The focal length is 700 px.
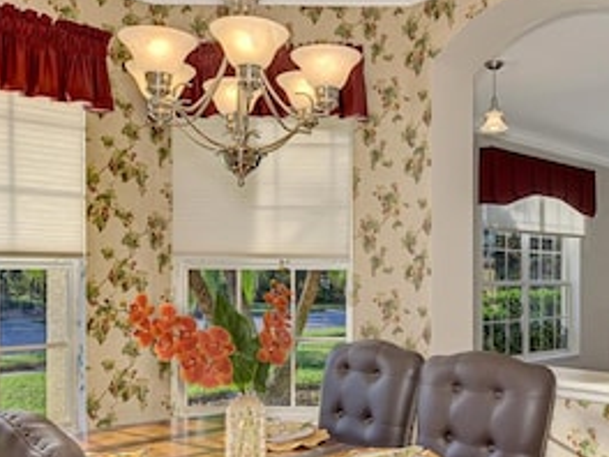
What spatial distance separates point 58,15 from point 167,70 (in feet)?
4.95

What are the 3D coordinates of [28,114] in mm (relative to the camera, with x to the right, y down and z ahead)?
(-1140, -471, 3104)

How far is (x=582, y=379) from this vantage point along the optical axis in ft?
8.91

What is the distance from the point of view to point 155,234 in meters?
3.44

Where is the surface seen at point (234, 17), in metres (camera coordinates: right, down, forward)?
(-0.17, -0.54, 1.86)

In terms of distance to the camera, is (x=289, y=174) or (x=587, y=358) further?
(x=587, y=358)

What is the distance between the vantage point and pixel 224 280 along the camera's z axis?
3537mm

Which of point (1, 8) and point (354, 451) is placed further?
point (1, 8)

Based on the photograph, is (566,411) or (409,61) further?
(409,61)

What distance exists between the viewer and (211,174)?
11.4 feet

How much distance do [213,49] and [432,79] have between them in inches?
40.5

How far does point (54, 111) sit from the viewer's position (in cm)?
317

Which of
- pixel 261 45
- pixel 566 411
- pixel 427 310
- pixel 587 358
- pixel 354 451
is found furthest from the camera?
pixel 587 358

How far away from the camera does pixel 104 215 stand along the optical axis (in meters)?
3.30

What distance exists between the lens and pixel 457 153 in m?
3.29

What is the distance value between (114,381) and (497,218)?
434 centimetres

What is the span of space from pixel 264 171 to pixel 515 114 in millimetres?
3131

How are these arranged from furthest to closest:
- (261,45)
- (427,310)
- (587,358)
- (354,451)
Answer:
(587,358) → (427,310) → (354,451) → (261,45)

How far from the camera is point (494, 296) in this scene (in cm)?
657

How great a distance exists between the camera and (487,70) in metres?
4.57

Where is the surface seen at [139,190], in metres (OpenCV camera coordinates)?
(-0.76, -0.17, 3.41)

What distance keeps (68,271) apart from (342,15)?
175cm

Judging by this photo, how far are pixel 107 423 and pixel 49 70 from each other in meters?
1.57
